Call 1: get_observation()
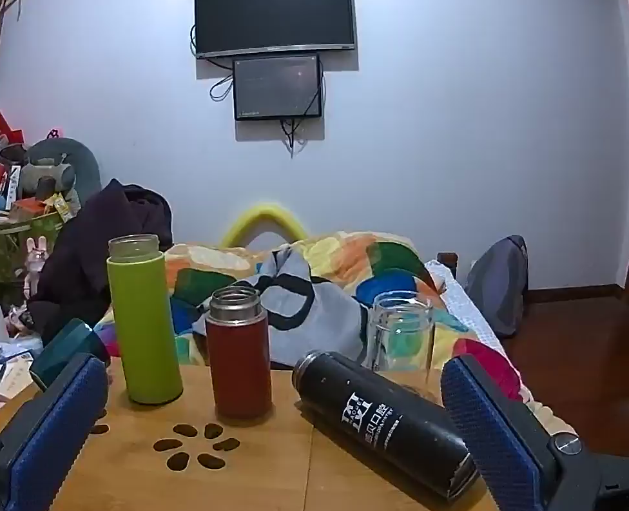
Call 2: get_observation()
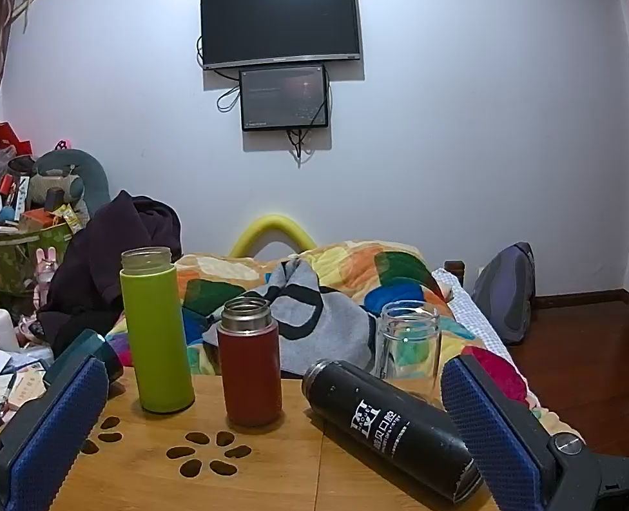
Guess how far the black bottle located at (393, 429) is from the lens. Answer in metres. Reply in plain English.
From the viewpoint of this photo, the black bottle located at (393, 429) is 0.31m away.

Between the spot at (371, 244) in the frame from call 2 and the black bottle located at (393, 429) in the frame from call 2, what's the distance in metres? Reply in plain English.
The distance from the spot at (371, 244) in the frame from call 2 to the black bottle located at (393, 429) in the frame from call 2 is 0.89m.

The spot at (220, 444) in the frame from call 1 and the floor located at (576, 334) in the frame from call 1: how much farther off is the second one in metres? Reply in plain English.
The floor located at (576, 334) in the frame from call 1 sits deeper in the scene than the spot at (220, 444) in the frame from call 1, by 1.37m.

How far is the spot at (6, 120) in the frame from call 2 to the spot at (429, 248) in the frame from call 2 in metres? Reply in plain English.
The actual distance between the spot at (6, 120) in the frame from call 2 and the spot at (429, 248) in the frame from call 2 is close to 2.56m.

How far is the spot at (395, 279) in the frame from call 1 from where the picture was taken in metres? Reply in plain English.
The spot at (395, 279) in the frame from call 1 lies at roughly 0.97m from the camera.

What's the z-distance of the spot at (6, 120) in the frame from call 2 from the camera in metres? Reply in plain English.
From where the picture was taken, the spot at (6, 120) in the frame from call 2 is about 1.79m away.

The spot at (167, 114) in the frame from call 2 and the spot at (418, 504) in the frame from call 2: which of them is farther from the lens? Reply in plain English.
Of the spot at (167, 114) in the frame from call 2 and the spot at (418, 504) in the frame from call 2, the one farther from the camera is the spot at (167, 114) in the frame from call 2.

